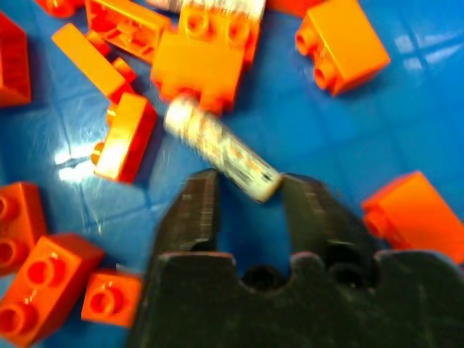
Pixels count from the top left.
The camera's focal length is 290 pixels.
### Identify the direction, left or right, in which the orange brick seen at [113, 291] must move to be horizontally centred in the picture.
right

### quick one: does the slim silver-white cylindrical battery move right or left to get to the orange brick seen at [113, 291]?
left

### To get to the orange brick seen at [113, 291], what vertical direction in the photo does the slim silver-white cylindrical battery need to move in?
down

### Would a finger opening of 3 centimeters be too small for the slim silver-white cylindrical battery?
nope

